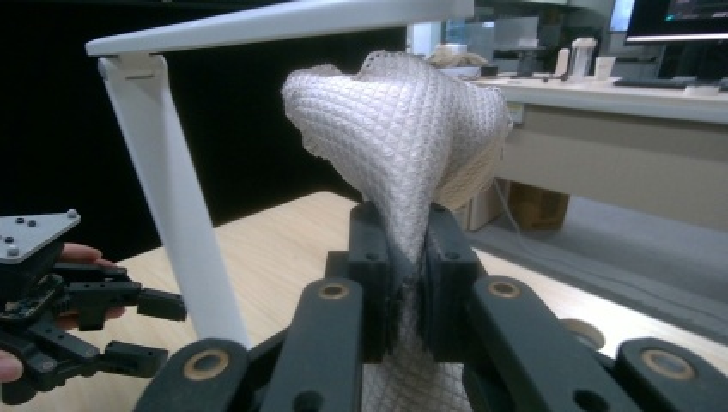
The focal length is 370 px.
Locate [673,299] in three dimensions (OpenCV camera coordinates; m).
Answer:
(1.205, 0.363, 1.437)

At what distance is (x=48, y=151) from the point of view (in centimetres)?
76.9

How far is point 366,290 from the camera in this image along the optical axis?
0.075 m

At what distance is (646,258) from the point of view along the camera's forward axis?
1.701 meters

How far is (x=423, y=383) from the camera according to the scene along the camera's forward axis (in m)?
0.082

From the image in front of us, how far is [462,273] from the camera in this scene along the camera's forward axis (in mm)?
72

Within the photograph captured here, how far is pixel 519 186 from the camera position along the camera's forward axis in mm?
1928

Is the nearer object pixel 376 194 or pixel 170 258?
pixel 376 194

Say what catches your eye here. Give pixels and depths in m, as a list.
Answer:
- white waffle-weave cloth [399, 129]: 0.088 m

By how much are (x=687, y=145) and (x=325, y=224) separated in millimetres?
1277

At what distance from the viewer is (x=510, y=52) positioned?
15.356ft

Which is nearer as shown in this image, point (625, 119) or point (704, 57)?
point (625, 119)

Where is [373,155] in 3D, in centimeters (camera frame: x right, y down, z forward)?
(0.2, -1.2, 8.8)

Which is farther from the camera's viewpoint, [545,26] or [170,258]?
[545,26]

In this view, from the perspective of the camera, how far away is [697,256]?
170.0cm

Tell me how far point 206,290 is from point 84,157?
2.445 ft

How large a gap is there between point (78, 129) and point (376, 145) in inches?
38.02

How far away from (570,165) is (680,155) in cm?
34.9
